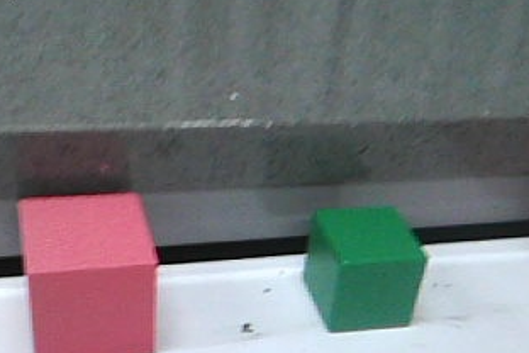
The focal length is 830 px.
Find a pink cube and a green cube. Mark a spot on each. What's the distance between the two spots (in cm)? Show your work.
Pink cube: pixel (87, 243), depth ≈ 39.3 cm
Green cube: pixel (365, 255), depth ≈ 42.8 cm
Offset in the image plane ≈ 13.7 cm
Depth offset = 42.8 - 39.3 = 3.5 cm
Distance = √(offset in the image plane² + depth offset²) = √(13.7² + 3.5²) = 14.1 cm
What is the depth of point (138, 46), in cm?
50.0
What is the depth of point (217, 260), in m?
0.495
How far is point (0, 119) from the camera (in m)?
0.412
